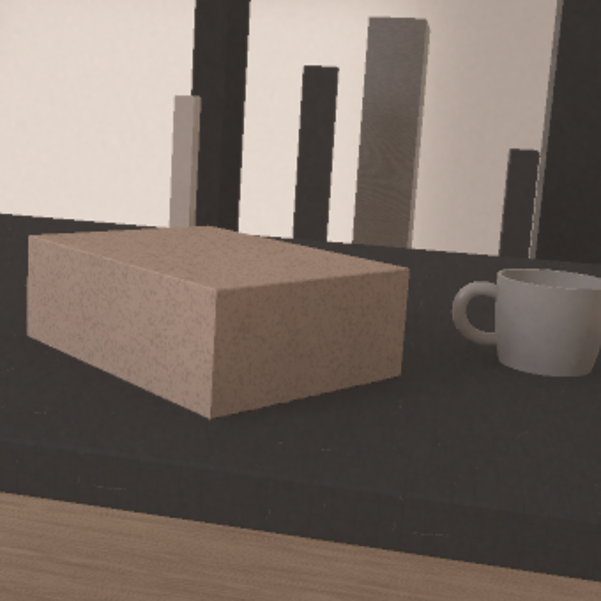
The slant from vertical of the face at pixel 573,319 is 3 deg.
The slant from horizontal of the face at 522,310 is 88 deg.
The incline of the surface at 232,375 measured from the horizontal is 90 deg.
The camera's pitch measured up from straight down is 78 deg.
